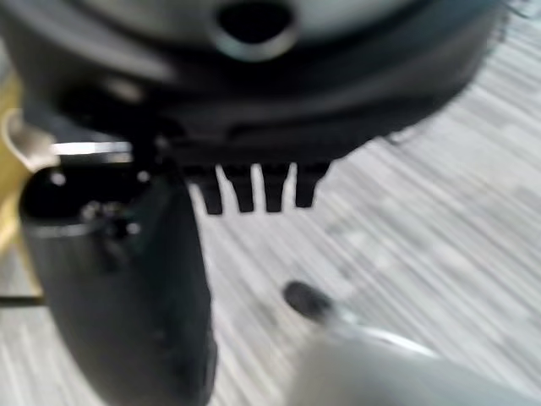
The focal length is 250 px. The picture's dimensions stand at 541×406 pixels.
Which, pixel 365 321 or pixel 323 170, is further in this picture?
pixel 365 321

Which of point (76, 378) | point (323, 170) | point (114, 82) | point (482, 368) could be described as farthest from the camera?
point (76, 378)

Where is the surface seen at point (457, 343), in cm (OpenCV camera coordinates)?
(36.1, 25.1, 47.9)

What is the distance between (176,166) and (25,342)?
3.921ft

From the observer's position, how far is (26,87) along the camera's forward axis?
0.056 m

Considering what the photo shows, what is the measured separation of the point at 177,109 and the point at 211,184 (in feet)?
0.201

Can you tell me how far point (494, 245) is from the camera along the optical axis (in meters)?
0.507

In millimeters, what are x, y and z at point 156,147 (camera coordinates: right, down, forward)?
(-29, -17, 66)

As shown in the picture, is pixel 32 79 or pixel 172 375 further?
pixel 172 375

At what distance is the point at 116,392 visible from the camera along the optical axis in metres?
0.077

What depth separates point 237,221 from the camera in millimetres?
687

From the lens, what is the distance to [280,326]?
586 mm

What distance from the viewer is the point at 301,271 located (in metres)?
0.605

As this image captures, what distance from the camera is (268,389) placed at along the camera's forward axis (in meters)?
0.558

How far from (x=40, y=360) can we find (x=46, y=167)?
1.102 metres

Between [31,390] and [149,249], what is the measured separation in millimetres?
1151

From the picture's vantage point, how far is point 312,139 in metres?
0.070

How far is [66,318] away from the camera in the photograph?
0.064 meters

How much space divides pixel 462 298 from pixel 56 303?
0.634 m

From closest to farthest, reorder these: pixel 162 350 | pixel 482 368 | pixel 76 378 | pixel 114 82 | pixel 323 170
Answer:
pixel 114 82
pixel 162 350
pixel 323 170
pixel 482 368
pixel 76 378

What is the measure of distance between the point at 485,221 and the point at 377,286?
260 mm

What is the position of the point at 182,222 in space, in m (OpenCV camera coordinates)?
(-0.027, 0.003, 0.078)

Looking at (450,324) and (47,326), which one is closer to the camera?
(450,324)
